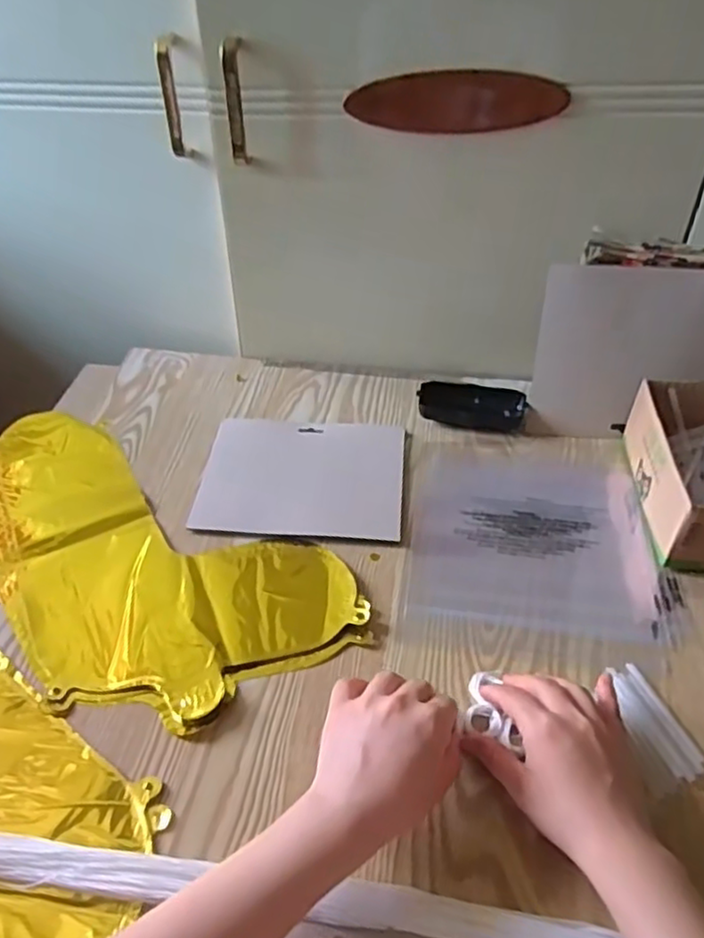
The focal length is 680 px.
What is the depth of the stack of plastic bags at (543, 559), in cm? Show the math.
Opposite edges: (408, 561), (682, 601)
Real span ≈ 24.6 cm
Span in the image = √((682 - 408)² + (601 - 561)²) = 277 px
Distance = focal length · real span / span in the image = 680 · 24.6 / 277 = 60.4 cm
